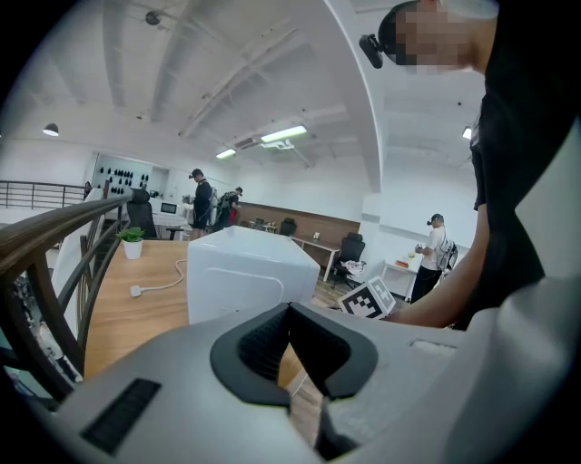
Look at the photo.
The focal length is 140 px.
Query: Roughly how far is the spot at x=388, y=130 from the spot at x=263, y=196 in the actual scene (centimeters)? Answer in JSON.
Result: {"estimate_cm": 421.5}
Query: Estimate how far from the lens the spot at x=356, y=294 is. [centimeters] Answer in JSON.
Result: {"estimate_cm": 21.4}
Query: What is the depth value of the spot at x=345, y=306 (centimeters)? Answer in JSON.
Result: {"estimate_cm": 21.7}
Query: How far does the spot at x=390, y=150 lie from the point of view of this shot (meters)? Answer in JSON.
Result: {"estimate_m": 2.568}
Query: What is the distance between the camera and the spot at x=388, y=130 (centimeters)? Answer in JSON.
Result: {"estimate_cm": 205.5}
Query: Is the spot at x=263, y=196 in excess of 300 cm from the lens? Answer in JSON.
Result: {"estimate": true}
